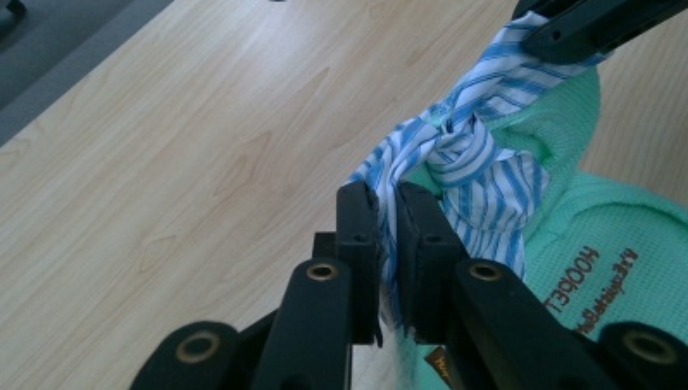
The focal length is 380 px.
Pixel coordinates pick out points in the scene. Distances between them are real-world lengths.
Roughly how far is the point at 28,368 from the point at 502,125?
296mm

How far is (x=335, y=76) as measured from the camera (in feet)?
0.959

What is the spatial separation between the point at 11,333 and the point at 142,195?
11.5 centimetres

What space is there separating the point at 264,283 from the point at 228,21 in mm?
242

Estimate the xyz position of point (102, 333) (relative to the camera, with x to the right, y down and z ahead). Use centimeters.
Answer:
(-14.9, 8.6, 23.0)

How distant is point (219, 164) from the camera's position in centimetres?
27.1

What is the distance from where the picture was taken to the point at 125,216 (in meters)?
0.264

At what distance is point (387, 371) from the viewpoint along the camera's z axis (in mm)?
202

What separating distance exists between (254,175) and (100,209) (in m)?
0.115

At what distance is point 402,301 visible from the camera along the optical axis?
8.6 cm

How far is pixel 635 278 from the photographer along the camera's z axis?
20.0cm

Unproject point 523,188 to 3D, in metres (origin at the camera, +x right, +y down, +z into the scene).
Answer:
(0.059, -0.002, 0.122)

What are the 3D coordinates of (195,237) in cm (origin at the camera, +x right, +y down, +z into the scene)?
(-9.9, 2.8, 25.0)

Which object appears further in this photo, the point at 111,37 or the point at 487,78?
the point at 111,37

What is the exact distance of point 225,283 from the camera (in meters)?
0.234

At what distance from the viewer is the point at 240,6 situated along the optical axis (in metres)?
0.342

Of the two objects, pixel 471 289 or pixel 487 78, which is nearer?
pixel 471 289

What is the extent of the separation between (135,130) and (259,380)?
30.1 cm

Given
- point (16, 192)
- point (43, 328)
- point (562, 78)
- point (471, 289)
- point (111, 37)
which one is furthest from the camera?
point (111, 37)

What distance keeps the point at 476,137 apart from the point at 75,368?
261mm

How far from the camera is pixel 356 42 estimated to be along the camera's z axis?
12.00 inches

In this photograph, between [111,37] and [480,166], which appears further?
[111,37]

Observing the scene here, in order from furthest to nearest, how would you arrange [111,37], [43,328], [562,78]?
[111,37], [43,328], [562,78]
